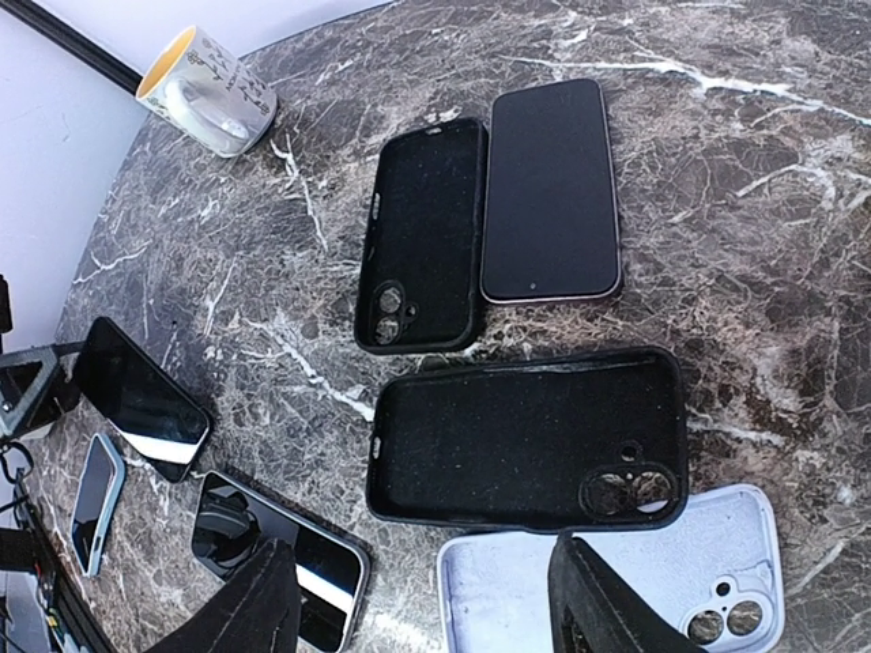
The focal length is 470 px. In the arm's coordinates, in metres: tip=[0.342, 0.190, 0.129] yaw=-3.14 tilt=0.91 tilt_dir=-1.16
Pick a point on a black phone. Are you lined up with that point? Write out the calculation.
Black phone: pixel (158, 418)
Spot straight below the gripper: (534, 530)
Offset right in the picture ≈ -0.280 m
Offset up in the picture ≈ 0.062 m
Picture right, in the arm's axes = (cos(yaw), sin(yaw)) = (cos(-3.14), sin(-3.14)) = (-1.000, -0.002)
Picture up, in the arm's axes = (-sin(yaw), cos(yaw)) = (0.002, -1.000)
Move = offset right * picture right + offset up * picture up = -0.280 * (-1.000, -0.002) + 0.062 * (0.002, -1.000) = (0.280, -0.061) m
New position = tip + move = (0.342, 0.190) + (0.280, -0.061) = (0.622, 0.129) m
Distance to move = sqrt(0.280^2 + (-0.061)^2) = 0.287 m
Lined up (within 0.02 m)? 0.287 >= 0.02, so no
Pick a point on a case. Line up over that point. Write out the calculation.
Case: pixel (561, 442)
Spot straight below the gripper: (534, 530)
Offset right in the picture ≈ 0.011 m
Offset up in the picture ≈ 0.036 m
Picture right, in the arm's axes = (cos(yaw), sin(yaw)) = (cos(-3.14), sin(-3.14)) = (-1.000, -0.002)
Picture up, in the arm's axes = (-sin(yaw), cos(yaw)) = (0.002, -1.000)
Move = offset right * picture right + offset up * picture up = 0.011 * (-1.000, -0.002) + 0.036 * (0.002, -1.000) = (-0.011, -0.036) m
New position = tip + move = (0.342, 0.190) + (-0.011, -0.036) = (0.331, 0.154) m
Distance to move = sqrt((-0.011)^2 + (-0.036)^2) = 0.038 m
Lined up before moving (within 0.02 m)? 0.038 >= 0.02, so no
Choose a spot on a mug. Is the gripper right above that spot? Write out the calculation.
Mug: pixel (198, 87)
Spot straight below the gripper: (534, 530)
Offset right in the picture ≈ -0.230 m
Offset up in the picture ≈ 0.325 m
Picture right, in the arm's axes = (cos(yaw), sin(yaw)) = (cos(-3.14), sin(-3.14)) = (-1.000, -0.002)
Picture up, in the arm's axes = (-sin(yaw), cos(yaw)) = (0.002, -1.000)
Move = offset right * picture right + offset up * picture up = -0.230 * (-1.000, -0.002) + 0.325 * (0.002, -1.000) = (0.231, -0.325) m
New position = tip + move = (0.342, 0.190) + (0.231, -0.325) = (0.573, -0.135) m
Distance to move = sqrt(0.231^2 + (-0.325)^2) = 0.399 m
Lined up (within 0.02 m)? 0.399 >= 0.02, so no
